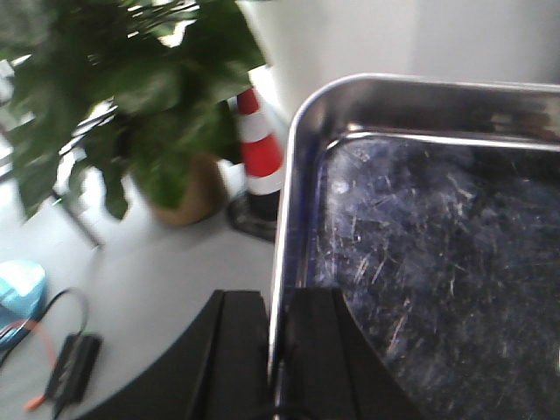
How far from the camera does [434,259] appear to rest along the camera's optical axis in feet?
0.505

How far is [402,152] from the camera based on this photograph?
18.5 cm

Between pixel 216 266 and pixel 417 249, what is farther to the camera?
pixel 216 266

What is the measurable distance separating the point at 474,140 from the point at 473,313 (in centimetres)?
8.0

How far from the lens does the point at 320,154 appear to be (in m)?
0.175

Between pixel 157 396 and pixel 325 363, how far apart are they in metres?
0.032

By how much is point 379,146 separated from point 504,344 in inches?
3.34

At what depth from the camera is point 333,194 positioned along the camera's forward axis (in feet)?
0.541

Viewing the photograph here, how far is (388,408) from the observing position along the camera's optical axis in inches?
2.83

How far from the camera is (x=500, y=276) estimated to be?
0.522 feet

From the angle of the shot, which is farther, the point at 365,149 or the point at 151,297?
the point at 151,297

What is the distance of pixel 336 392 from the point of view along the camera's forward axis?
0.077 m

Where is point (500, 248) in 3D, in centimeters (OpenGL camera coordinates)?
(8.5, -2.2, -16.4)

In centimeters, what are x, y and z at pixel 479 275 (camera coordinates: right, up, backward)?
(7.3, -3.0, -15.6)

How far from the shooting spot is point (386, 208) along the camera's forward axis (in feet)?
0.550

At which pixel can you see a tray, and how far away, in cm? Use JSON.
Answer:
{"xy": [420, 246], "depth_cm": 15.6}

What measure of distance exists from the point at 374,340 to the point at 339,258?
0.032m

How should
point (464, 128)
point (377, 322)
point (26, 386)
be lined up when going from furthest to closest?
point (26, 386) > point (464, 128) > point (377, 322)
